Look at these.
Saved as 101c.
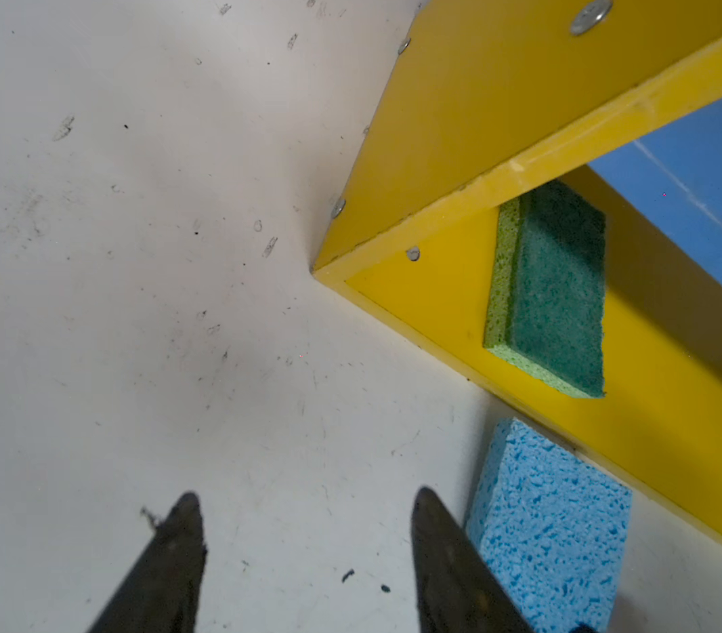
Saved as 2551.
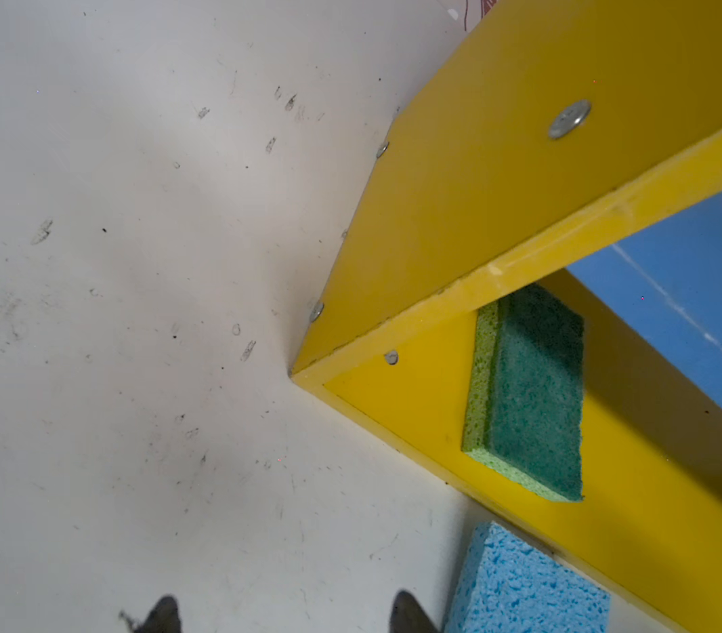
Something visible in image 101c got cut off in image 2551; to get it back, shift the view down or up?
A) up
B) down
B)
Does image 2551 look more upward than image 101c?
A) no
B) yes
B)
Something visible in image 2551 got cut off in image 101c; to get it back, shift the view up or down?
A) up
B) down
A)
